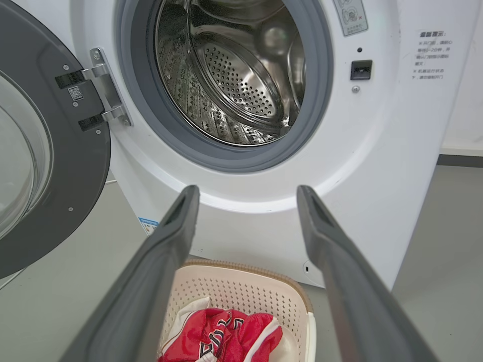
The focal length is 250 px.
Operator: Whats the length of the warning sticker seen at (433,52)
Tell me briefly.
Robot: Judging from the image, the warning sticker seen at (433,52) is about 0.047m long.
Operator: I need the width of the warning sticker seen at (433,52). Tell me briefly.
Robot: Side to side, the width of the warning sticker seen at (433,52) is about 0.033m.
